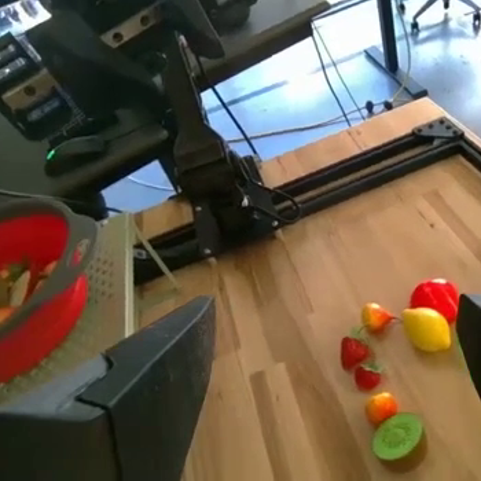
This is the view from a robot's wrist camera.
To line up with the gripper, the fruit at (426, 327) must be moved to the left in this image.
Horizontal side of the fingertips where the strawberry at (368, 375) appears: right
